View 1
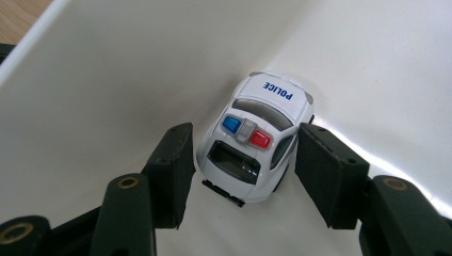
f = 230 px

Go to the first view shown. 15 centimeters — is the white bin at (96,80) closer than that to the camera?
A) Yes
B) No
A
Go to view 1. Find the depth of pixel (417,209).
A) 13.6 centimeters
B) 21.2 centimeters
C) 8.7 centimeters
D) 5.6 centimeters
D
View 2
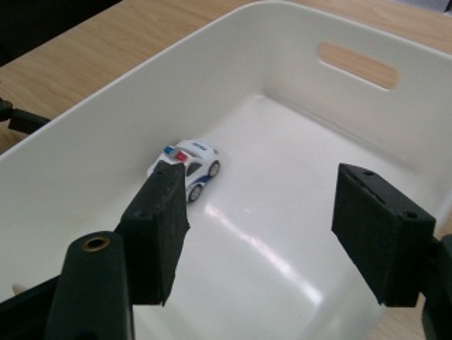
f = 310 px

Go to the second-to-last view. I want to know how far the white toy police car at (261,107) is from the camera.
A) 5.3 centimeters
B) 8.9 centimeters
B
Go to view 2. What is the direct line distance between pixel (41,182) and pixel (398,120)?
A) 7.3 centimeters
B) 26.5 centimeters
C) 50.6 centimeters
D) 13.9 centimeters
B
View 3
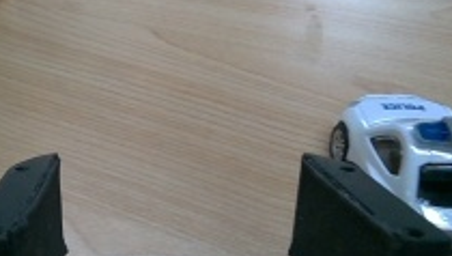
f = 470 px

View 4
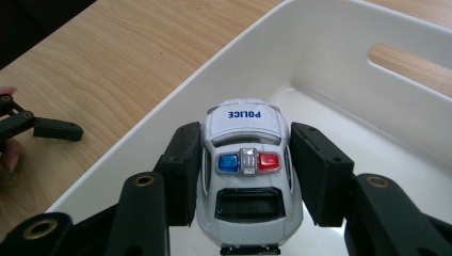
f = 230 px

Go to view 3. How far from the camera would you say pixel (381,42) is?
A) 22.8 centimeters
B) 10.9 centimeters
A
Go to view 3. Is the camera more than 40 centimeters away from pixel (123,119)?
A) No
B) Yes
A
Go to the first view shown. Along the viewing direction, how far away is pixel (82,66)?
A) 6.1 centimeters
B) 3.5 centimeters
A
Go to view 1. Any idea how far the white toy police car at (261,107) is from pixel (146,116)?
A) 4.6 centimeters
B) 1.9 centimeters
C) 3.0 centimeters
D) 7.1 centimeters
A
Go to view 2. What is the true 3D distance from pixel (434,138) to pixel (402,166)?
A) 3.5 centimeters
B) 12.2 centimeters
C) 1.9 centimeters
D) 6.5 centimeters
A
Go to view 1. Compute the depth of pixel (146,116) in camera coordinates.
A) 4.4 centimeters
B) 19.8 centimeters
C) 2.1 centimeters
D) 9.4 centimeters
D
